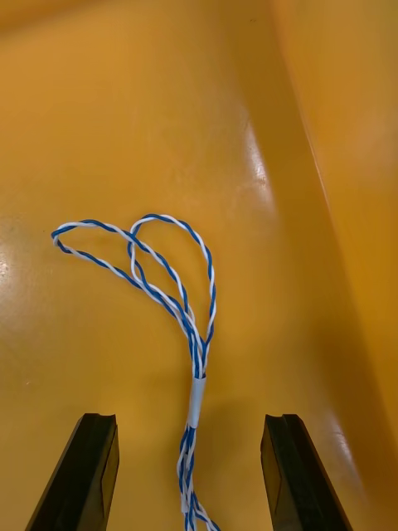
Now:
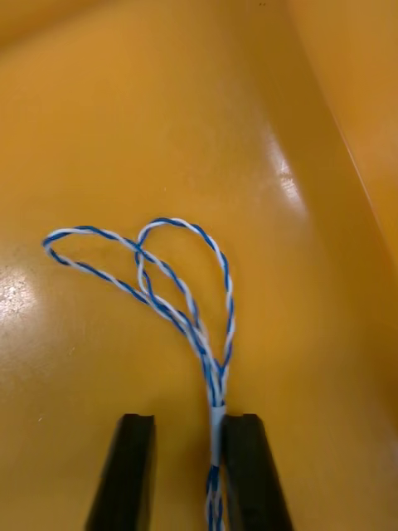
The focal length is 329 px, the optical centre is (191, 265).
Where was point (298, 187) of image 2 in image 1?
[271, 191]
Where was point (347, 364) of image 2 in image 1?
[299, 345]
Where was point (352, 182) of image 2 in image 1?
[317, 190]
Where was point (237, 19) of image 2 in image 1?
[229, 31]
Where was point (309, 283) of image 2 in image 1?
[274, 275]
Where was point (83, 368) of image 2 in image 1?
[70, 340]
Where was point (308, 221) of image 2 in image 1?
[276, 222]
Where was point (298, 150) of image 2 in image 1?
[274, 158]
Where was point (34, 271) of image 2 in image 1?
[27, 251]
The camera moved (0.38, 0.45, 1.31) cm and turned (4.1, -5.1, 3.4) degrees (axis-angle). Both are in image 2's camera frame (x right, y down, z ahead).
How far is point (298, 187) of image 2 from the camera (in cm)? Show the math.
In image 1: (271, 191)
Lens distortion: small
With the camera's turn undone = (271, 191) rotated by (-4.1, 5.1, -3.4) degrees = (297, 208)
Shift in y = 208 - 187 = 21 px
Pixels from centre = 208 - 265 = -57 px
Depth = (focal length * move down - pixels from centre * move ahead) / shift = (329 * 0.45 - (-57) * 1.31) / 21 = (148.05 - (-74.67)) / 21 = 222.72 / 21 = 10.6 cm
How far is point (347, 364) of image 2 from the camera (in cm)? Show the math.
In image 1: (299, 345)
Lens distortion: small
With the camera's turn undone = (299, 345) rotated by (-4.1, 5.1, -3.4) degrees = (341, 366)
Shift in x = 341 - 347 = -6 px, too small to triangulate
Estimated depth ≈ 10.1 cm
